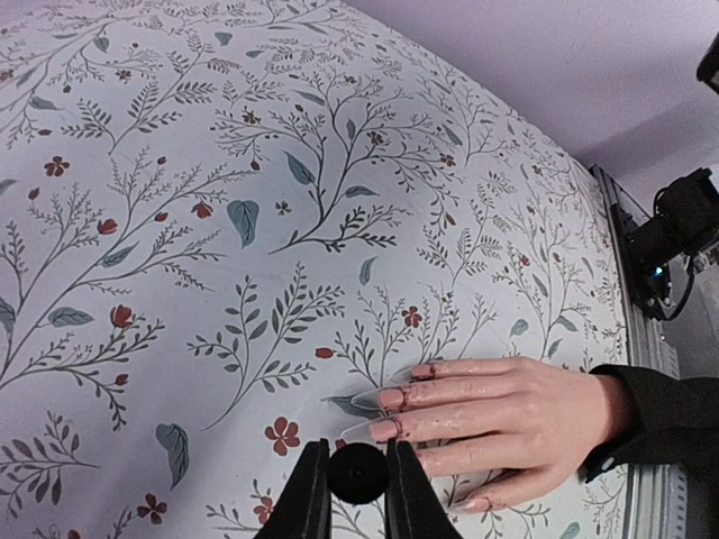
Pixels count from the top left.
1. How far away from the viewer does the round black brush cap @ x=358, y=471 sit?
8 centimetres
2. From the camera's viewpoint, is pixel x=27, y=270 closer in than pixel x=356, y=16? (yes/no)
Yes
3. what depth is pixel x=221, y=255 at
20 centimetres
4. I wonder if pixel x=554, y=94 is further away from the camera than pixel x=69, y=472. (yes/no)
Yes
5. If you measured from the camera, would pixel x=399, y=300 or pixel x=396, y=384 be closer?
Pixel x=396, y=384
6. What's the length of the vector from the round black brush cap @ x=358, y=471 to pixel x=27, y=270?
18 centimetres
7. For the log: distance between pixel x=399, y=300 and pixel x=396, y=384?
5 centimetres
